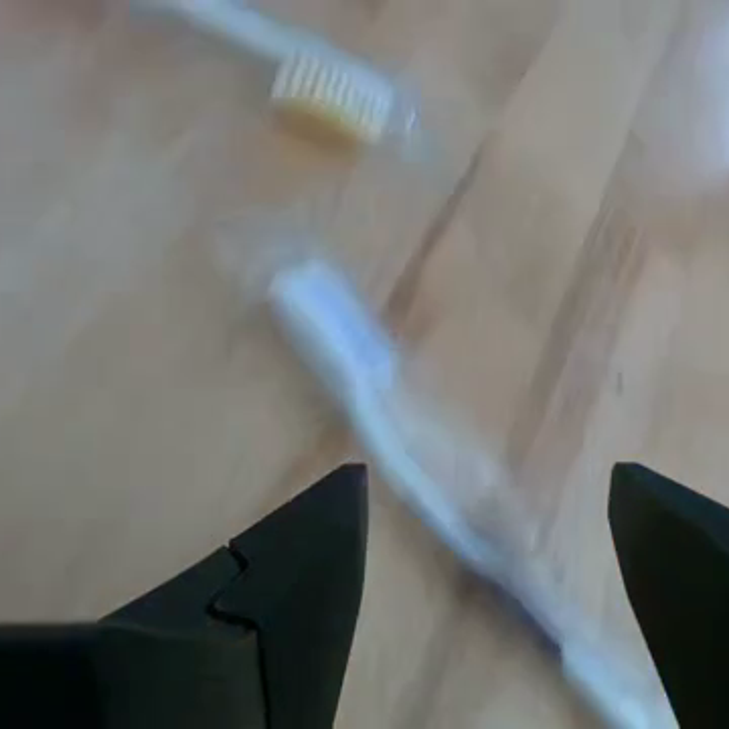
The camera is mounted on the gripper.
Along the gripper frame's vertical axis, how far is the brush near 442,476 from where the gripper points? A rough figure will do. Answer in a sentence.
The gripper's vertical error to the brush near 442,476, expressed in its own frame, is 1 in down.
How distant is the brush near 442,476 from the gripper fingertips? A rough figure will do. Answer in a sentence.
Measured from the fingertips, the brush near 442,476 is 2 in away.
